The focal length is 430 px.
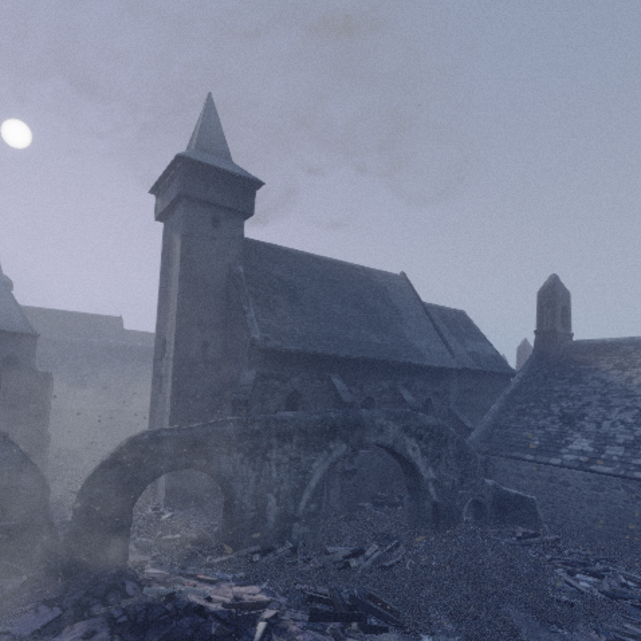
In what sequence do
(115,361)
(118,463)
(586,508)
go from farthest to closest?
(115,361)
(586,508)
(118,463)

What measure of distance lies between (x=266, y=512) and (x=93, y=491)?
5.18 metres

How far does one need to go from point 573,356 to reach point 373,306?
444 inches

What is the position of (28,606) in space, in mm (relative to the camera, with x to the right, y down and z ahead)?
(-6498, 6369, 8482)

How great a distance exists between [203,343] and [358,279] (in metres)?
11.0

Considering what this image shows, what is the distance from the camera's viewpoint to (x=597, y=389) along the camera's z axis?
22.0 m

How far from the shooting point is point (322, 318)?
21477 mm

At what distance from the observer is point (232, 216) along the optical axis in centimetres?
2075

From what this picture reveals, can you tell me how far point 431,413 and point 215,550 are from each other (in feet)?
49.4

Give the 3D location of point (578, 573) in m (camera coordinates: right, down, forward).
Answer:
(8.23, 8.17, 13.92)

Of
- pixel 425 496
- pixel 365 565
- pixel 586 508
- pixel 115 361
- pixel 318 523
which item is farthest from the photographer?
pixel 115 361

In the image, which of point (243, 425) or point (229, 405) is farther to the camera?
point (229, 405)

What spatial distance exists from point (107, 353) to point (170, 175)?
2520cm

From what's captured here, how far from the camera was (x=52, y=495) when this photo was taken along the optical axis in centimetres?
1772

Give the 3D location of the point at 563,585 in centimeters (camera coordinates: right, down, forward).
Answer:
(726, 800, 1295)

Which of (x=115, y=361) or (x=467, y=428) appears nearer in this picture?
(x=467, y=428)

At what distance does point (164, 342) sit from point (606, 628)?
18.0 metres

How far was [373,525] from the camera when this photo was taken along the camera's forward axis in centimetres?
1690

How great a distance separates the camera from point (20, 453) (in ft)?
35.0

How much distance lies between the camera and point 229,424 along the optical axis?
12.8 m

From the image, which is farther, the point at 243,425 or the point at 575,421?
the point at 575,421

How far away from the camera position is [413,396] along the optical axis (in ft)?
75.9

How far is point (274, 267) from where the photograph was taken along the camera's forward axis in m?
22.4
